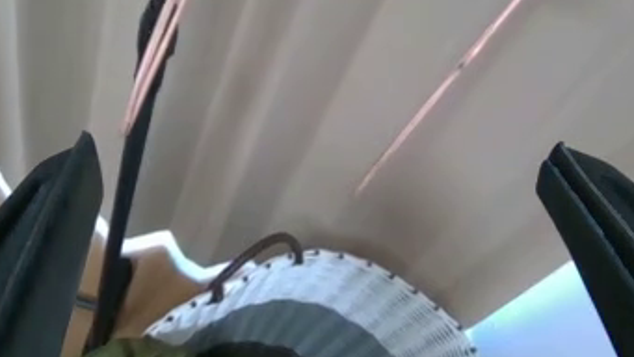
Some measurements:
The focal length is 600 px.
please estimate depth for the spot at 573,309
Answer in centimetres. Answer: 101.7
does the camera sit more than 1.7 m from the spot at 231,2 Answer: no
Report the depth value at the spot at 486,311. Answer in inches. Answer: 48.5
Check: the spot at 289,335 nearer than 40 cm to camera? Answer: no
